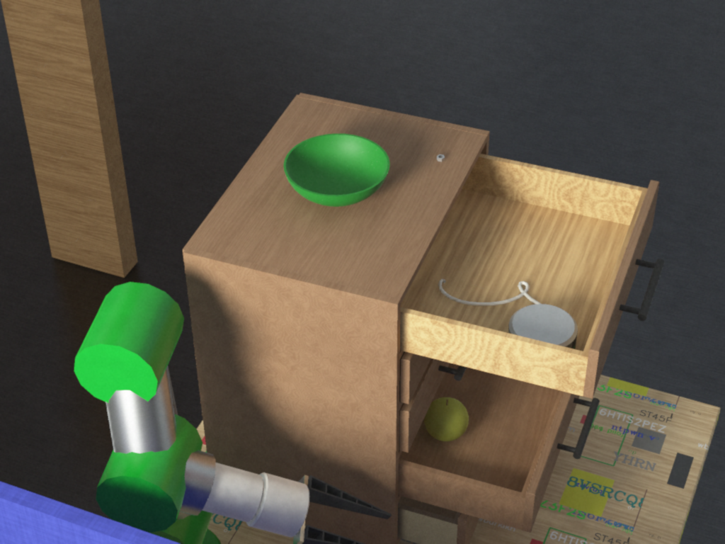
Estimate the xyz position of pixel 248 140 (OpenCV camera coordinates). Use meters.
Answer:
(-0.325, -0.374, 3.973)

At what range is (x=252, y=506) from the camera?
172.6 centimetres

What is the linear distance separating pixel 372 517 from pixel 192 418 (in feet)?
4.131

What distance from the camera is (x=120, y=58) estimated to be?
4.312m

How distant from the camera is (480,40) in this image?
14.348 feet

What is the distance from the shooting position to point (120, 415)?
166.1 cm

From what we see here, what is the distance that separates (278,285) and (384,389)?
0.193 metres

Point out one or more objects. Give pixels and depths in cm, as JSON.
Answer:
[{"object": "bowl", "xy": [336, 168], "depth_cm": 188.0}]

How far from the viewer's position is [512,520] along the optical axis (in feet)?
6.170

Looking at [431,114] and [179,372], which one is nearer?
[179,372]

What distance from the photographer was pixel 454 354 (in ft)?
5.656

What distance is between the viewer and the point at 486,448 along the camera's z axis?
78.54 inches

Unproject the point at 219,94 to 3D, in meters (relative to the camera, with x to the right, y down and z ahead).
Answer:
(-0.424, -0.528, 4.154)

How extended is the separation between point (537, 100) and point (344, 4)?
808 mm

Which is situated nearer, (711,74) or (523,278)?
(523,278)

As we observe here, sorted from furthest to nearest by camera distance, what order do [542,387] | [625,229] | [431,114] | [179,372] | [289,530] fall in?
1. [431,114]
2. [179,372]
3. [542,387]
4. [625,229]
5. [289,530]

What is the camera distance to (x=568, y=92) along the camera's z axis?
163.28 inches

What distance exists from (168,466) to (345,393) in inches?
10.49
